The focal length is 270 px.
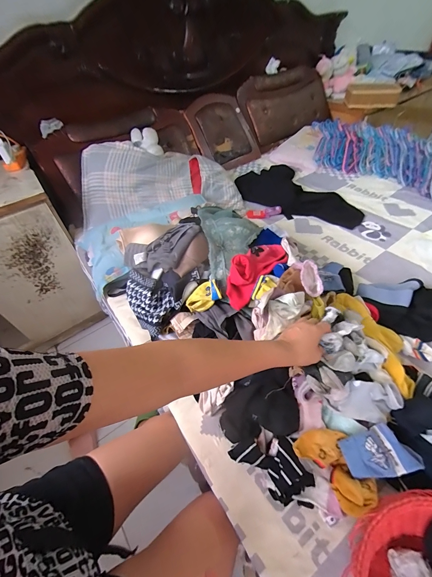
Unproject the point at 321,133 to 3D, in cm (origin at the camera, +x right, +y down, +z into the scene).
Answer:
(55.9, -82.0, 143.0)

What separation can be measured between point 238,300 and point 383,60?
2197 mm

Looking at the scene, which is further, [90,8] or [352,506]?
[90,8]

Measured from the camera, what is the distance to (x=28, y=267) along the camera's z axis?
1.000 m

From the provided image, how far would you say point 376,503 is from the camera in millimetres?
422

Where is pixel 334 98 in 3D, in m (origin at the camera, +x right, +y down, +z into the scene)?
(0.758, -1.218, 1.728)

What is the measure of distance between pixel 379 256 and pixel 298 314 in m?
0.562

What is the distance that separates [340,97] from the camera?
174.5 centimetres

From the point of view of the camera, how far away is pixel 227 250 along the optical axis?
2.342 feet

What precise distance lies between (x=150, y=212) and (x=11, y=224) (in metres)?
0.449

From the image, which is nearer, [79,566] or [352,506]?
[79,566]

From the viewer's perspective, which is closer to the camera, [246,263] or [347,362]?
[347,362]

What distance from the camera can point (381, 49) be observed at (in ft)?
5.999

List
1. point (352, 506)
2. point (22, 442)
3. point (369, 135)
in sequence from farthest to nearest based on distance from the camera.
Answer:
point (369, 135) → point (352, 506) → point (22, 442)

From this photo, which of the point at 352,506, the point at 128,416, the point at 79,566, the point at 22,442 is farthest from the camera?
the point at 352,506

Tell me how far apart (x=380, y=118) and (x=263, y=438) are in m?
2.006

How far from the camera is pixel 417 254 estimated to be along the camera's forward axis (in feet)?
2.934

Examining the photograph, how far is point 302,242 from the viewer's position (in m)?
1.011

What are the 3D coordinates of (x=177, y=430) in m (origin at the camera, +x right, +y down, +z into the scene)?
(-0.087, 0.321, 0.611)

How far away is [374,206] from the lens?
1.131 m

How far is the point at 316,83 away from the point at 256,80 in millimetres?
431

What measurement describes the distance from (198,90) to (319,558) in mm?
1784

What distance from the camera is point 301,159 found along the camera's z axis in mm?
1397
